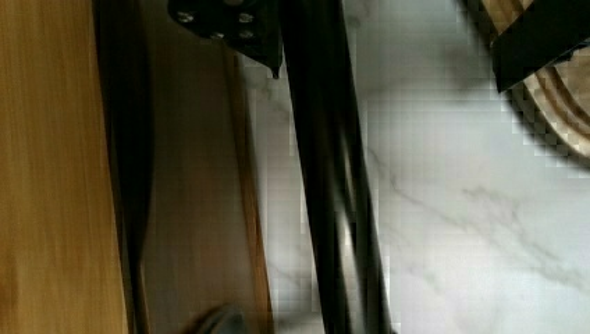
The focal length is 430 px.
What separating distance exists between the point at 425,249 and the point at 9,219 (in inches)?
6.74

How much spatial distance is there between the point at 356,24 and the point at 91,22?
0.482 ft

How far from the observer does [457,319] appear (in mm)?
206

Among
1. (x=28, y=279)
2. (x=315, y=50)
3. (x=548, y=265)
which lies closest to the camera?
(x=28, y=279)

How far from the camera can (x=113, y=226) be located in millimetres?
99

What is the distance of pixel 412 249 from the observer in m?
0.211

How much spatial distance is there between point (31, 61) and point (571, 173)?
0.706 feet

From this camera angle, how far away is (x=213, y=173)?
16.9 centimetres

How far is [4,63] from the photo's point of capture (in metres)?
0.105

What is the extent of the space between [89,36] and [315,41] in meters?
0.065

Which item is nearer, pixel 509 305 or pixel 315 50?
pixel 315 50

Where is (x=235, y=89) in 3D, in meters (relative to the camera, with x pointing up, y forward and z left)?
(0.037, 0.216, 0.033)

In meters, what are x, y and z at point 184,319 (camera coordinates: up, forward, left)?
(-0.046, 0.127, 0.035)

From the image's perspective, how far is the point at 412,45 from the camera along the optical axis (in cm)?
21.5

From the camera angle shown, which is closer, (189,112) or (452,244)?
(189,112)

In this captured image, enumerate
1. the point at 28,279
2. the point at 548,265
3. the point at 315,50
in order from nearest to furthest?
the point at 28,279, the point at 315,50, the point at 548,265

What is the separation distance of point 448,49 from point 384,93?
0.122 feet

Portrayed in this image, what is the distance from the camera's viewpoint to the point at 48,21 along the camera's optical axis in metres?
0.104

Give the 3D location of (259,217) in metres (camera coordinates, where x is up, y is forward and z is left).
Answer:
(-0.029, 0.222, 0.022)

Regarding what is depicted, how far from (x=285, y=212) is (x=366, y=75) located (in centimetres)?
8.1

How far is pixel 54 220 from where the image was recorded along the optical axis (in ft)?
0.330

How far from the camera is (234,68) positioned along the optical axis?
0.724 feet

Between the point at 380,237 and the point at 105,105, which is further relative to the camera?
the point at 380,237
